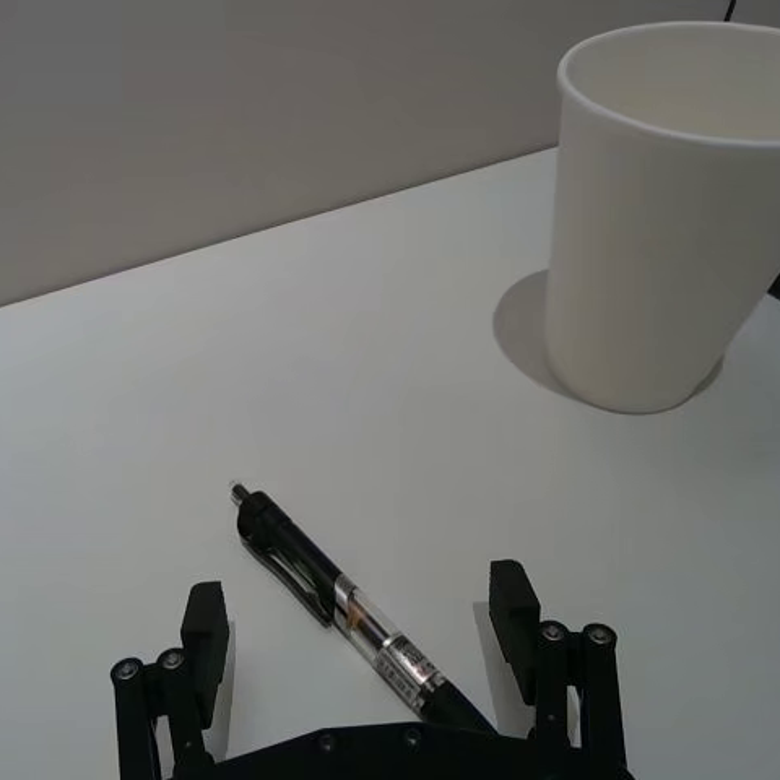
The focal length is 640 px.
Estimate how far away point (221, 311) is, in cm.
29.3
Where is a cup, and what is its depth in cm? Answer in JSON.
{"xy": [704, 155], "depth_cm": 15.7}
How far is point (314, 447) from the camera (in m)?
0.237
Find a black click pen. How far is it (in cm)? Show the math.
Location: (270, 535)
Edge pixels: (340, 631), (370, 602)
Apparent size = sqrt((370 - 340)^2 + (631 - 602)^2) = 42 px
True size: about 1.2 cm
Depth = focal length * true size / apparent size = 640 * 1.2 / 42 = 18.3 cm
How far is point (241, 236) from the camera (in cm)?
33.4
